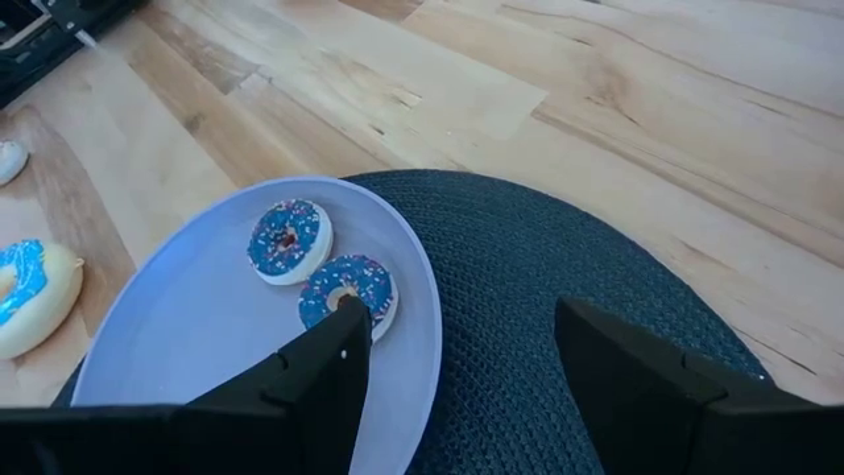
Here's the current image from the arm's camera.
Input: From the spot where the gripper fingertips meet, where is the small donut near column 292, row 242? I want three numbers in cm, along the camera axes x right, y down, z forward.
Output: (-8.0, -1.7, 11.8)
